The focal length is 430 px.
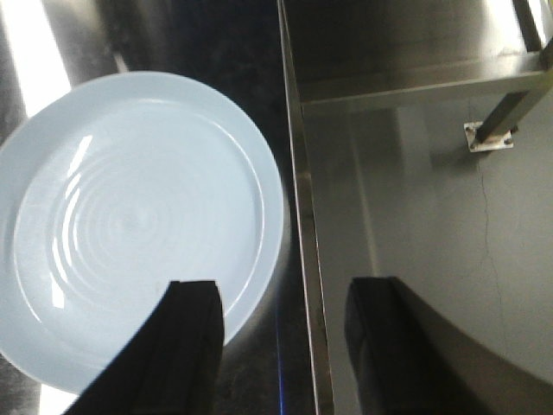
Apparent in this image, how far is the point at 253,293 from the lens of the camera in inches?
8.92

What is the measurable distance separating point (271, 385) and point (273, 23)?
0.22m

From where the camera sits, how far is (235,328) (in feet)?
0.72

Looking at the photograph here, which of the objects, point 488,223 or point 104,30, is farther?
point 488,223

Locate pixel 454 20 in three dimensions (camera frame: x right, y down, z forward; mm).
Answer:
(301, -295, 737)

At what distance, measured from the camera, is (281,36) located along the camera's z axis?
0.29 m

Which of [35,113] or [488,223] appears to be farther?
[488,223]

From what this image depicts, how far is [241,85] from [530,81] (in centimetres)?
60.5

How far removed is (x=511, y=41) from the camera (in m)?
0.71

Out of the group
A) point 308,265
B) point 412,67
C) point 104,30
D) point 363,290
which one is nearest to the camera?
point 363,290

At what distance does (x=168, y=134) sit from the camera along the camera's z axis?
265mm

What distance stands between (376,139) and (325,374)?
93.9 centimetres

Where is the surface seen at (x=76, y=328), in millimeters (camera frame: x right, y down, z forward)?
(-109, 73, 238)

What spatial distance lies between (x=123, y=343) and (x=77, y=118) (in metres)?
0.14

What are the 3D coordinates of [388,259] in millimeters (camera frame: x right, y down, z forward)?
(263, 154, 1021)

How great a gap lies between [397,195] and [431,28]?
43.5 centimetres

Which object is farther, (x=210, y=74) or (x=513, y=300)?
(x=513, y=300)

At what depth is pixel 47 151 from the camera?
268 mm

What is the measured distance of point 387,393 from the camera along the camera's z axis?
0.07m

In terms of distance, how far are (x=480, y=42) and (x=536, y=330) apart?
619 millimetres

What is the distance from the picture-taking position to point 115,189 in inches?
10.24

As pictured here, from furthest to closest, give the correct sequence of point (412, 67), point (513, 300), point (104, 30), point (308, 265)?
point (513, 300), point (412, 67), point (104, 30), point (308, 265)

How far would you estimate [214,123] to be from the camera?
0.26 meters
